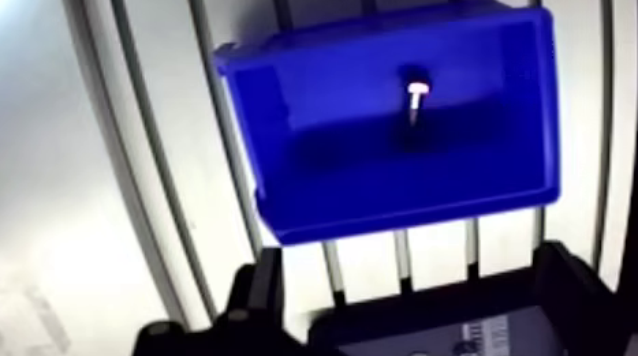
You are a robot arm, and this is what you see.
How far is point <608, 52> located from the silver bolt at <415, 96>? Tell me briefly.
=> Best guess: 137 millimetres.
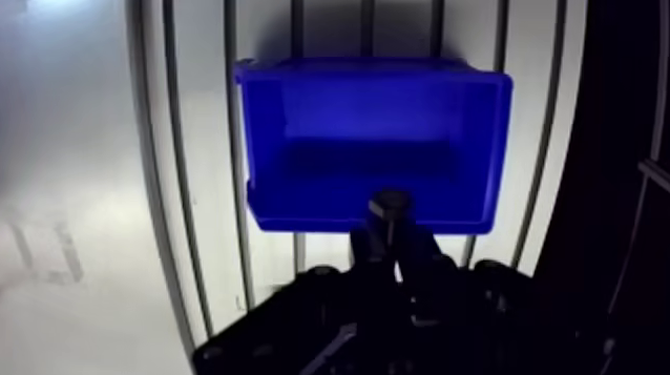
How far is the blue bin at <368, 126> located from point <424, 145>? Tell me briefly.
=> Best guess: 46 millimetres.
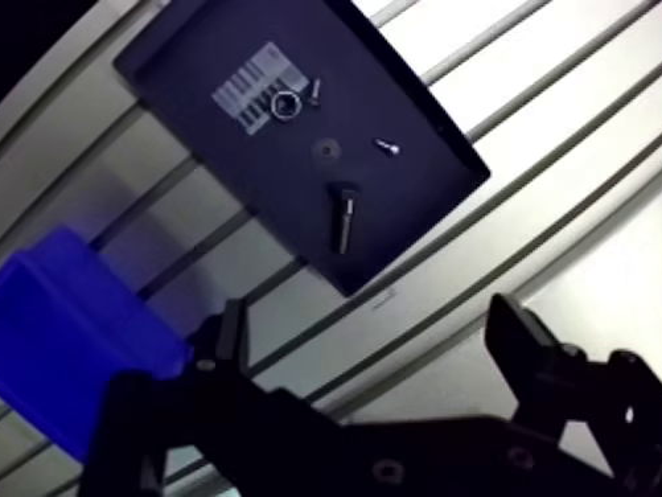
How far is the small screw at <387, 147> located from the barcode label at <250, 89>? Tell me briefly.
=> Best guess: 93 millimetres.
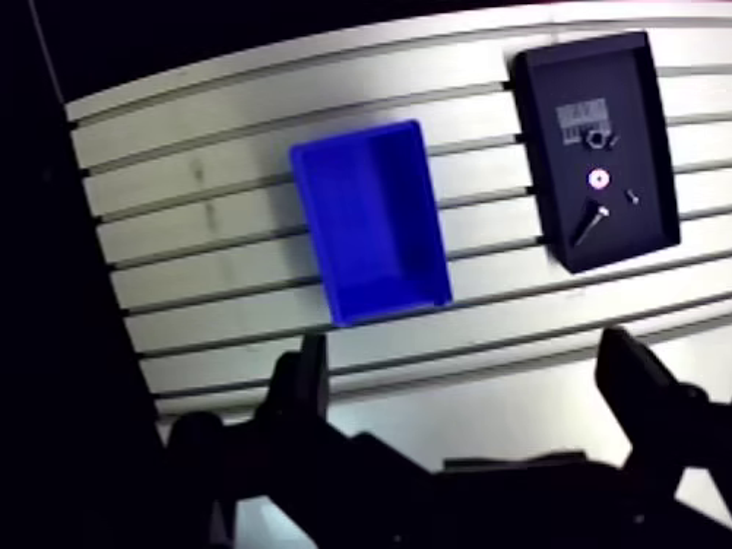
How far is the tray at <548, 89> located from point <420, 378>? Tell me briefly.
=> Best guess: 310 millimetres.
